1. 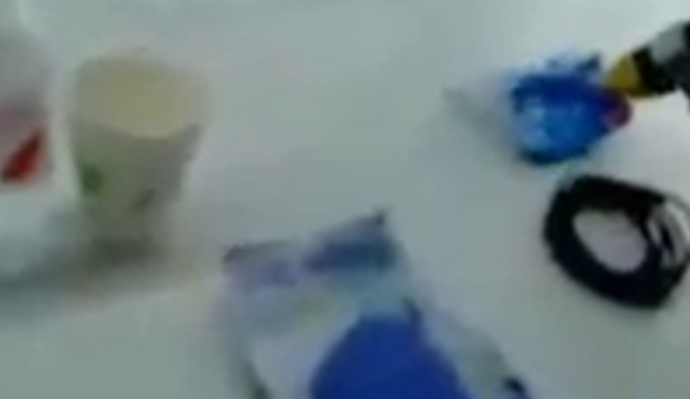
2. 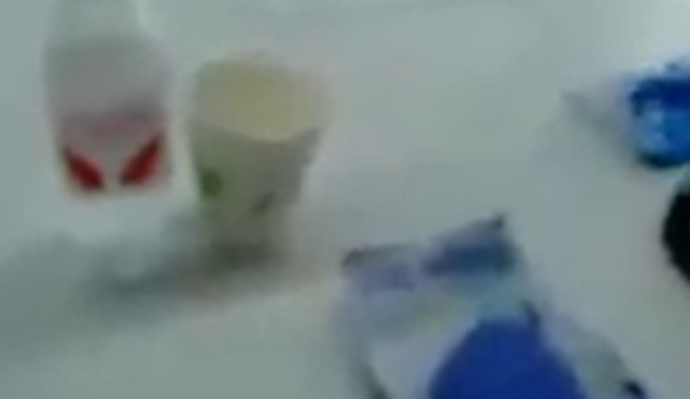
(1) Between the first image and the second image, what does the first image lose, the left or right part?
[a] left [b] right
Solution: a
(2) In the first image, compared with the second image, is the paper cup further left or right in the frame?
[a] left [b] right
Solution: a
